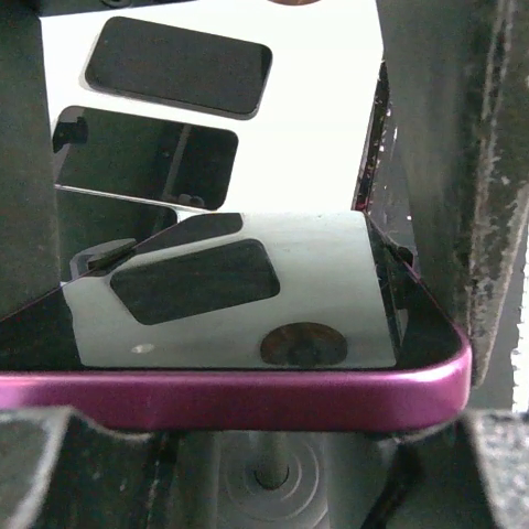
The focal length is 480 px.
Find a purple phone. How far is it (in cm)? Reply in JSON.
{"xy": [257, 322], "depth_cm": 6.7}
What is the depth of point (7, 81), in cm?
8.6
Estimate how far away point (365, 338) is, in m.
0.06
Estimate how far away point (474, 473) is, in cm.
3.1
